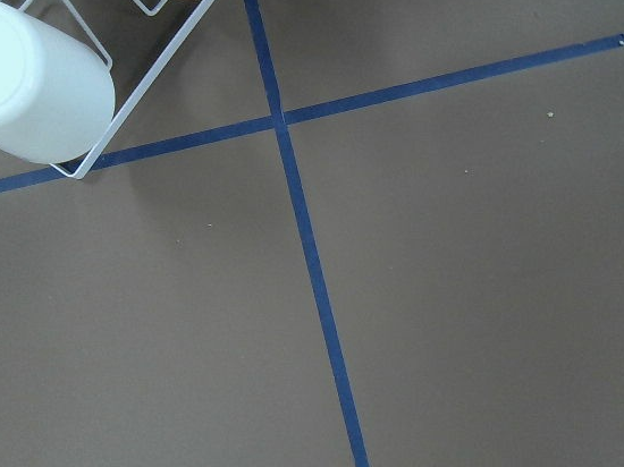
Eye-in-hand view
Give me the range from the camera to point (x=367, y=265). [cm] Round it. About 39 cm.
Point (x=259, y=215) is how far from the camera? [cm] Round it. Estimated at 39 cm.
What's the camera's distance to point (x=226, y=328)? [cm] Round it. Its depth is about 39 cm.
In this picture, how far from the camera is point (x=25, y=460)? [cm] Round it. The camera is 38 cm from point (x=25, y=460).
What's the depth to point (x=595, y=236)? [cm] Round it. Estimated at 40 cm.
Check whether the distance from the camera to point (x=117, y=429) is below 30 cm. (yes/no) No.
